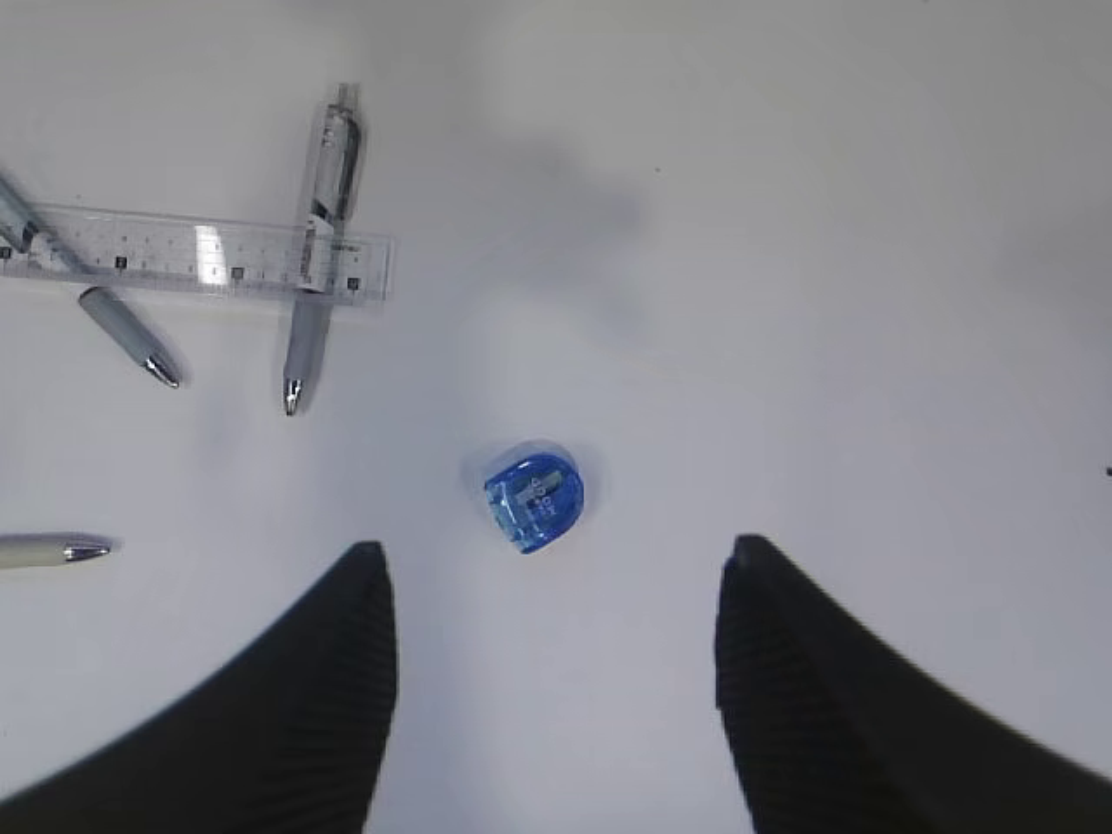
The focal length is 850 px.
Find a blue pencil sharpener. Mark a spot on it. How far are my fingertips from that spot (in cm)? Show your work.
Where the fingertips would meet: pixel (551, 562), depth ≈ 12.1 cm
Blue pencil sharpener: pixel (534, 496), depth ≈ 36.3 cm
Forward = object depth - fingertip depth = 36.3 - 12.1 = 24.2 cm
Right of the fingertips ≈ -1.0 cm
Down from the fingertips ≈ 2.2 cm
Straight-line distance = √(forward² + right² + down²) = √(24.2² + (-1.0)² + 2.2²) = 24.3 cm
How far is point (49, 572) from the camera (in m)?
0.38
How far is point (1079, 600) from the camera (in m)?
0.38
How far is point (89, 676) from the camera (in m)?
0.37
